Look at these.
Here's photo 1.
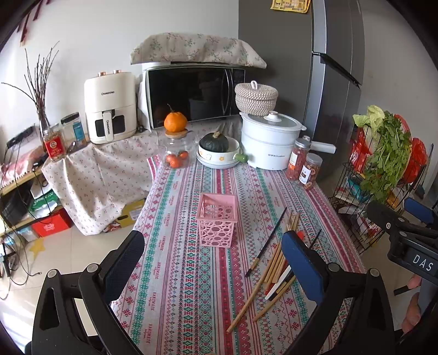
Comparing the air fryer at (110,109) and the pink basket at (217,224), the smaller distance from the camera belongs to the pink basket.
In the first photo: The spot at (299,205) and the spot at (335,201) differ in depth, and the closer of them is the spot at (299,205).
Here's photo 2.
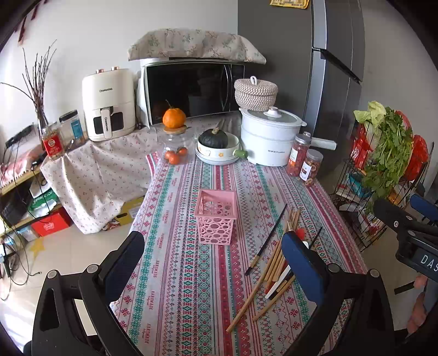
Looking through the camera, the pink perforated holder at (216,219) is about 0.306 m away.
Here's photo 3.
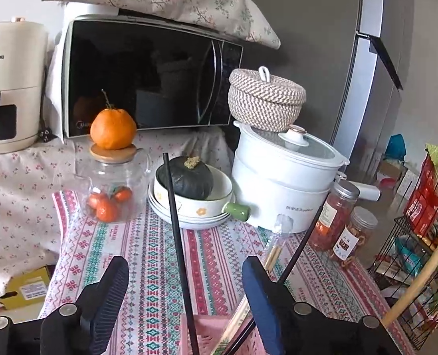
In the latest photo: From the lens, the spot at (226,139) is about 0.819 m away.
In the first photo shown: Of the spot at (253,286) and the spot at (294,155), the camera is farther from the spot at (294,155).
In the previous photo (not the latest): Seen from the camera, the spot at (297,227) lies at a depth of 0.392 m.
